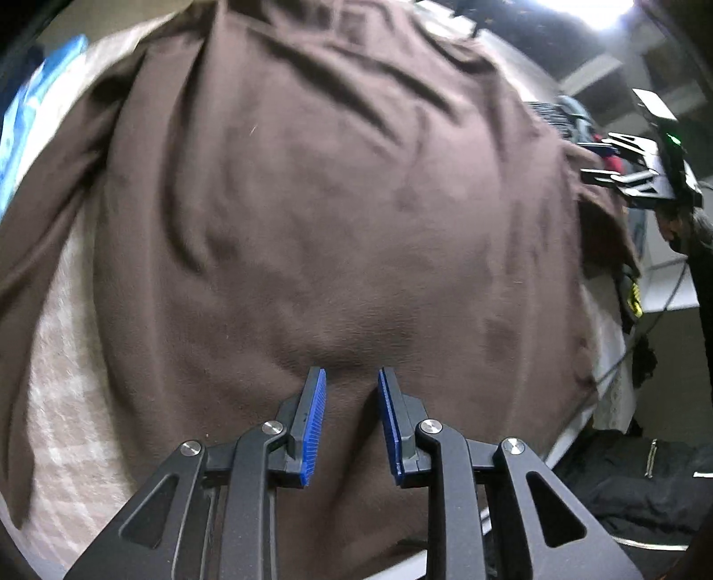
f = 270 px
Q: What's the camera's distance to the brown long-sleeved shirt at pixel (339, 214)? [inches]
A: 5.7 inches
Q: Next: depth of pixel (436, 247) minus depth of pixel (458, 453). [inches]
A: 3.8 inches
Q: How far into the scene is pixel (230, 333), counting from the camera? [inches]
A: 4.7 inches
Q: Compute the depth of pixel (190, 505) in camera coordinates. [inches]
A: 1.8 inches
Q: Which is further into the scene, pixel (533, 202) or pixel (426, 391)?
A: pixel (533, 202)
